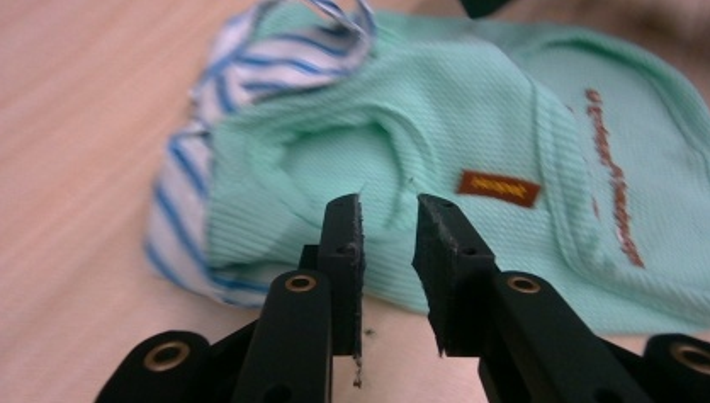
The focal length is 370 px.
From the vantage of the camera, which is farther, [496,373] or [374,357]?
[374,357]

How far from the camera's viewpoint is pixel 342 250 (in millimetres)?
76

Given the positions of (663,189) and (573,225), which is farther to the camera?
(663,189)

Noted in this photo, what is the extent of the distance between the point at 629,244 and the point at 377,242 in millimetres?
112

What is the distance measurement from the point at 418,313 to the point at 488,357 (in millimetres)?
71

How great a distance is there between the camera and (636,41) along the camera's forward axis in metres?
0.219

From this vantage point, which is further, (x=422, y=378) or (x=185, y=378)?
(x=422, y=378)

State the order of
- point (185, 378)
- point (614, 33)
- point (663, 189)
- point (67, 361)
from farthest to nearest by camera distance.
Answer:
point (614, 33), point (663, 189), point (67, 361), point (185, 378)

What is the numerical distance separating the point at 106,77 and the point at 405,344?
17.4cm

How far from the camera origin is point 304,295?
0.218ft

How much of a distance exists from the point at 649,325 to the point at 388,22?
0.604 ft

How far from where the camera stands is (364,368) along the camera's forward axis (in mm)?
133

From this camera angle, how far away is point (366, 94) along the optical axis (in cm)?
13.5

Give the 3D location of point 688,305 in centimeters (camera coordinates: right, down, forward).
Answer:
(13.1, 4.1, 14.3)

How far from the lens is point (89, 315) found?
0.129 meters

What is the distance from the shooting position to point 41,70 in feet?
0.539

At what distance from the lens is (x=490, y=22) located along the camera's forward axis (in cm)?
20.3

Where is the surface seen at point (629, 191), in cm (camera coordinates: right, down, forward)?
(12.5, -0.5, 16.6)

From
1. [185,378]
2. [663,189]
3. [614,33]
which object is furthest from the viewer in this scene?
[614,33]

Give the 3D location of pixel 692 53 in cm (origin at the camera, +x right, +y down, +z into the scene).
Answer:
(20.3, -8.9, 22.0)

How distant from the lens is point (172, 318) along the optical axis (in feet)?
0.431

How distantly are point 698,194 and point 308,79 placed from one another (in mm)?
187

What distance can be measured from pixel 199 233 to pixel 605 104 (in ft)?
0.649
